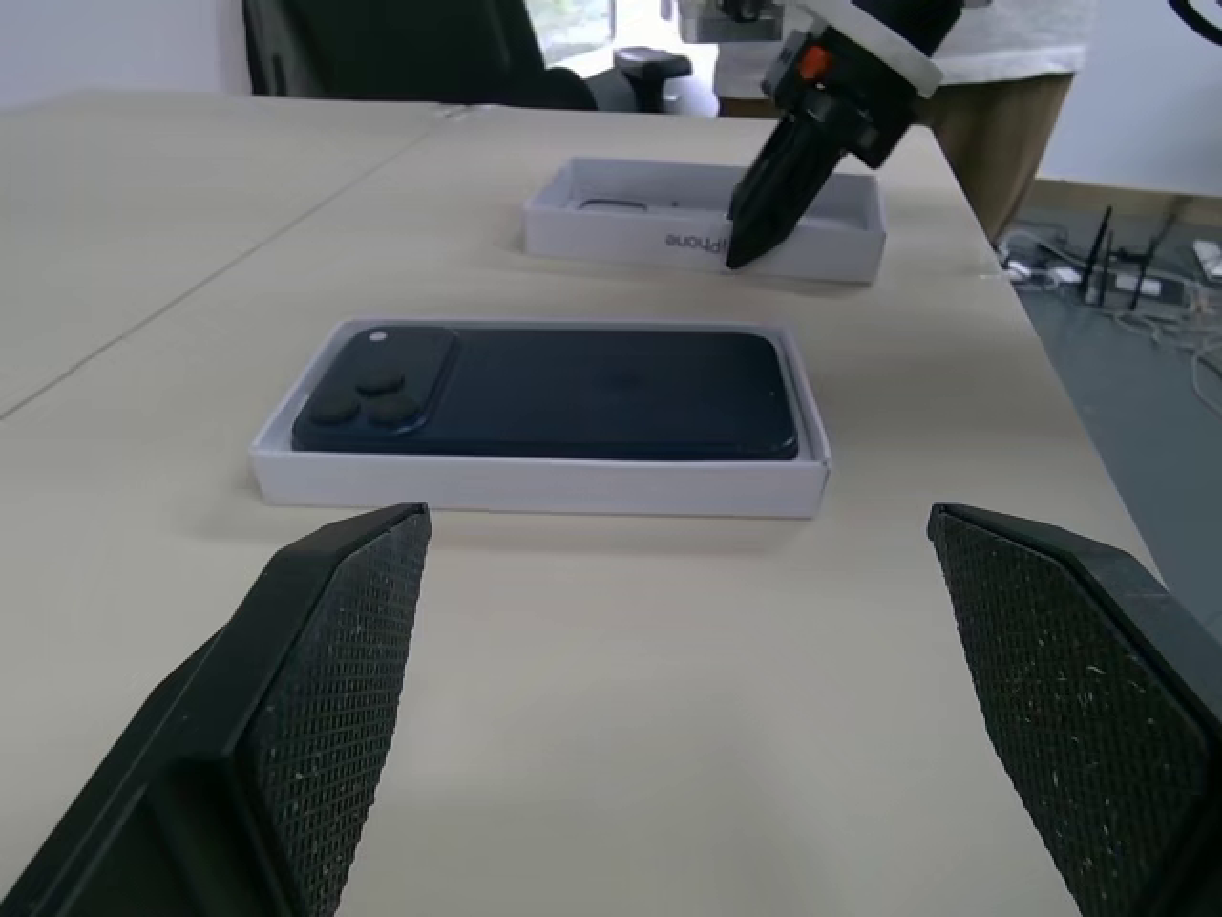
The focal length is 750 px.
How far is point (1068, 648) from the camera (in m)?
0.073
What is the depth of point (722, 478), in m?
0.229
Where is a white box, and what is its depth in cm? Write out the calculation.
Position in the image: (537, 484)
Edges: (276, 411), (820, 422)
Size in pixels = sqrt((820 - 276)^2 + (422 - 411)^2) = 544 px
Physical size: about 17.8 cm
Depth = focal length * physical size / size in pixels = 750 * 17.8 / 544 = 24.5 cm
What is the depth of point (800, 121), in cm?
33.4
